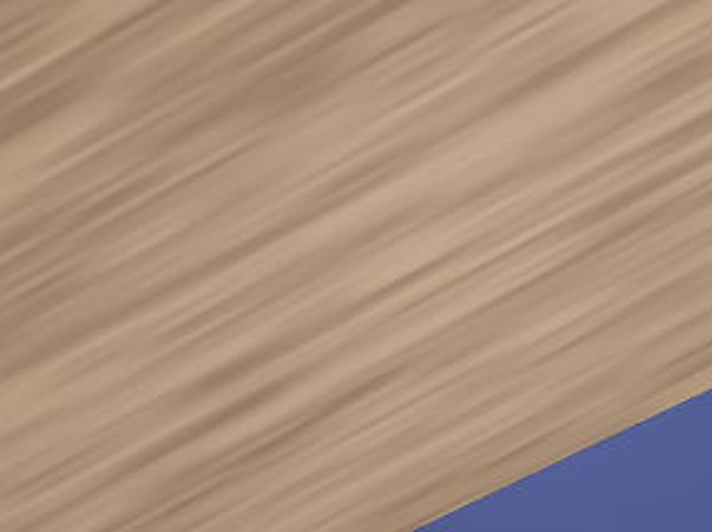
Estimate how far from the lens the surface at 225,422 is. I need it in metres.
0.128 metres.
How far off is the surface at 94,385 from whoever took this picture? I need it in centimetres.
13.1 centimetres.
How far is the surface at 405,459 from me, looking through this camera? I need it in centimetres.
12.5 centimetres.
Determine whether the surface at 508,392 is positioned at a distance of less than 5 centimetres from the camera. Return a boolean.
False
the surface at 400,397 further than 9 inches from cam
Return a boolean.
False
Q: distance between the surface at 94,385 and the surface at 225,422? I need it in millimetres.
19 millimetres.
